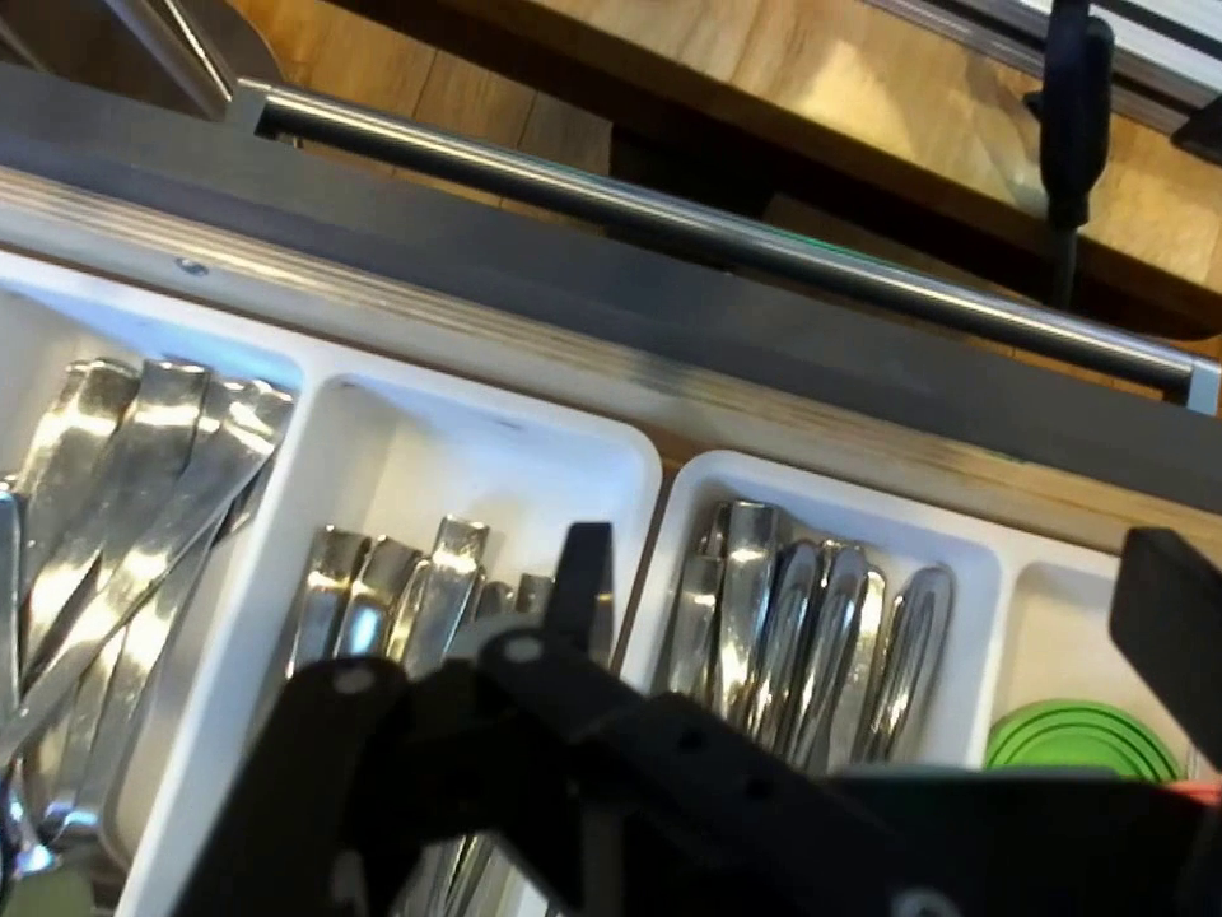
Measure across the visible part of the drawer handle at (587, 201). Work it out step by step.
Real span ≈ 32.9 cm
Edge pixels: (233, 97), (1218, 387)
Span in the image = √((1218 - 233)² + (387 - 97)²) = 1027 px
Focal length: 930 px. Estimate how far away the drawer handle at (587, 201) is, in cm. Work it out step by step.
Distance from the camera = focal length × real span / span in the image = 930 × 32.9 / 1027 = 29.8 cm
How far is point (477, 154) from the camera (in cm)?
29.6
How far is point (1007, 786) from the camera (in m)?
0.095
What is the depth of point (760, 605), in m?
0.343
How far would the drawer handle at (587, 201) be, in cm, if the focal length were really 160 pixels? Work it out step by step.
Distance from the camera = focal length × real span / span in the image = 160 × 32.9 / 1027 = 5.1 cm
